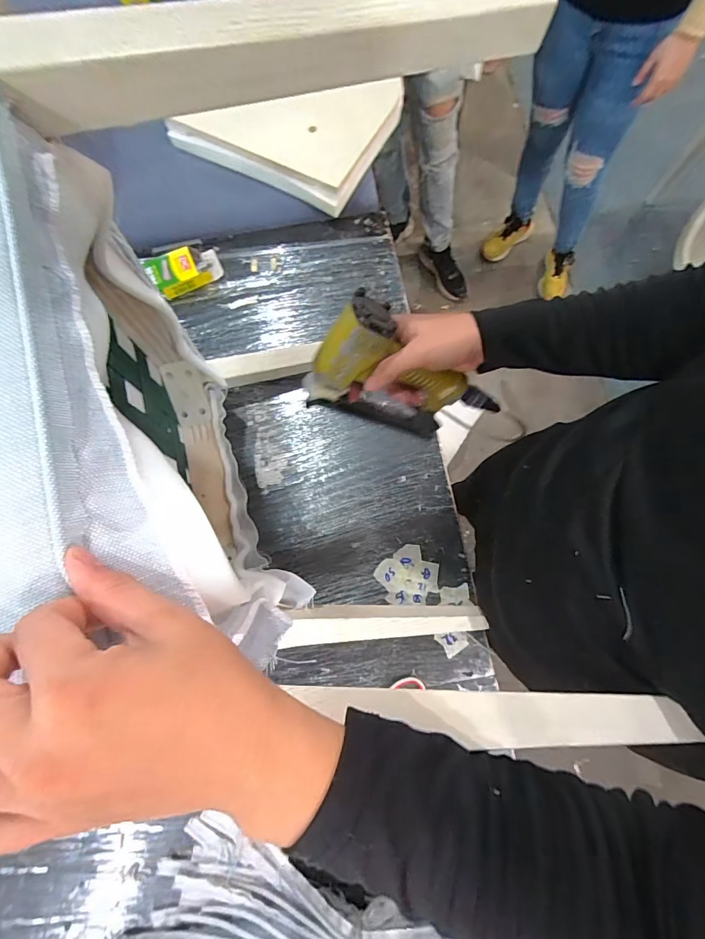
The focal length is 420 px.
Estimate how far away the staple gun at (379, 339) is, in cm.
48.2
